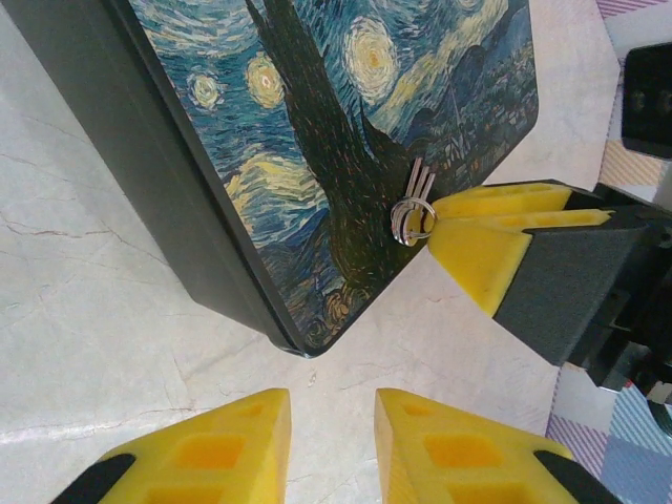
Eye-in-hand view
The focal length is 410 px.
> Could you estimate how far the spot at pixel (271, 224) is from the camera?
Roughly 13.7cm
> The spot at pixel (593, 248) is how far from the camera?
Roughly 13.8cm
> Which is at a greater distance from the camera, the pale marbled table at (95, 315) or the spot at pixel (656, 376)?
The pale marbled table at (95, 315)
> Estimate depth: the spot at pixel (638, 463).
Roughly 66.2cm
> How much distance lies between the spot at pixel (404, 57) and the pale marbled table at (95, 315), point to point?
Roughly 17.7cm
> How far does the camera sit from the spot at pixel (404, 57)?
Roughly 17.6cm
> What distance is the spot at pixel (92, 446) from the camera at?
Roughly 18.8cm
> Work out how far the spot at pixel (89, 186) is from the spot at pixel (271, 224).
Roughly 9.2cm
